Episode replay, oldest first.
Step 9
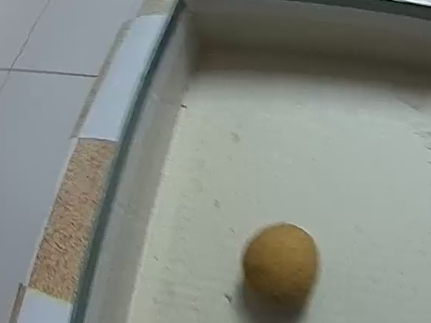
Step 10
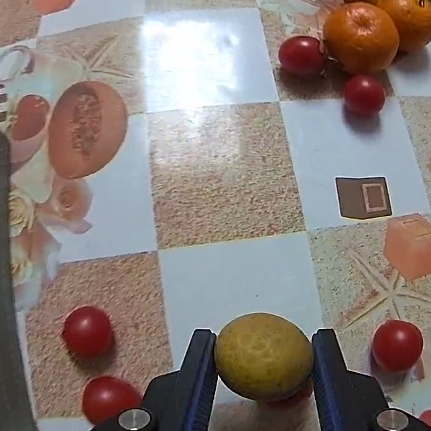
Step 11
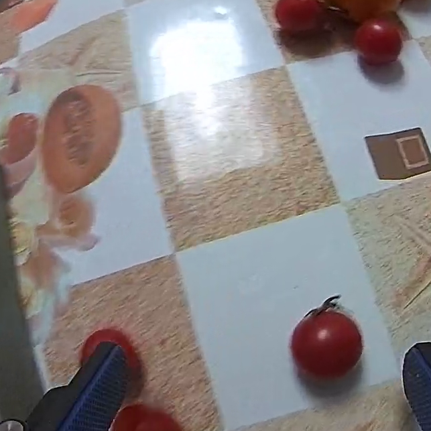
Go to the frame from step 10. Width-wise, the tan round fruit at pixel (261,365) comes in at 1.1 in.
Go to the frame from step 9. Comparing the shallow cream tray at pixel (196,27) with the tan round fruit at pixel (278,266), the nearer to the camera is the tan round fruit.
